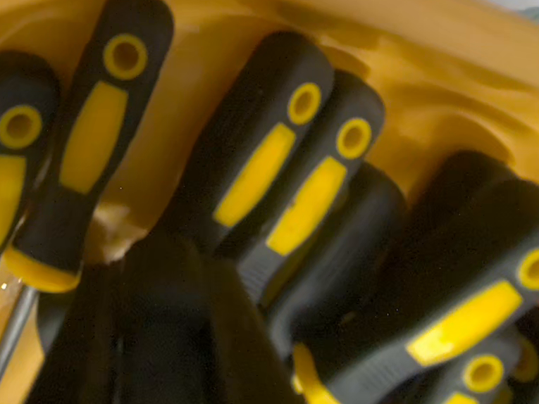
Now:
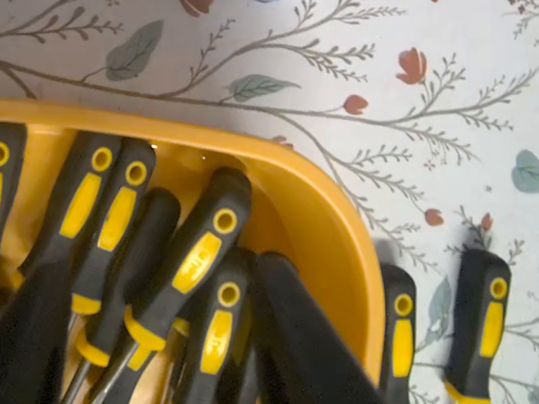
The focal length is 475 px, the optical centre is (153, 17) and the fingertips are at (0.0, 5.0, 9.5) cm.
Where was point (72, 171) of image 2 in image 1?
[251, 112]
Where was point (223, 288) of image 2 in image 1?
[477, 363]
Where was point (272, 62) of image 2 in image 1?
out of view
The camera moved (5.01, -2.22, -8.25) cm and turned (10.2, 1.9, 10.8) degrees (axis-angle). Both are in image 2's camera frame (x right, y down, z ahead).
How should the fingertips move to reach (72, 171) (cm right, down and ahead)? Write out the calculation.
Same point in image 1: (251, 112)
Lens distortion: small
Corrected for the turn = (251, 112) rotated by (-10.2, -1.9, -10.8) degrees = (264, 183)
Disparity in x = 264 - 72 = 192 px
Pixels from centre = 264 - 153 = 111 px
Depth = (focal length * move right - pixels from centre * move ahead) / disparity = (475 * 5.01 - 111 * (-8.25)) / 192 = (2379.75 - (-915.75)) / 192 = 3295.5 / 192 = 17.2 cm
Right of the camera ~ -2.9 cm
Down from the camera ~ 5.2 cm
Offset = (right, down, depth) - fingertips = (-2.9, 5.2, 17.2) - (0.0, 5.0, 9.5) = (-2.9, 0.2, 7.7) cm
Would the fingertips close on that exact spot? no
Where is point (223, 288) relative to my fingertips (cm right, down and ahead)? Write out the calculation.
Same point in image 1: (477, 363)
Lens distortion: small
Corrected for the turn = (477, 363) rotated by (-10.2, -1.9, -10.8) degrees = (575, 421)
Disparity in x = 575 - 223 = 352 px
Pixels from centre = 575 - 153 = 422 px
Depth = (focal length * move right - pixels from centre * move ahead) / disparity = (475 * 5.01 - 422 * (-8.25)) / 352 = (2379.75 - (-3481.5)) / 352 = 5861.25 / 352 = 16.7 cm
Right of the camera ~ 2.5 cm
Down from the camera ~ 9.0 cm
Offset = (right, down, depth) - fingertips = (2.5, 9.0, 16.7) - (0.0, 5.0, 9.5) = (2.5, 4.0, 7.2) cm
Would the fingertips close on that exact spot? no
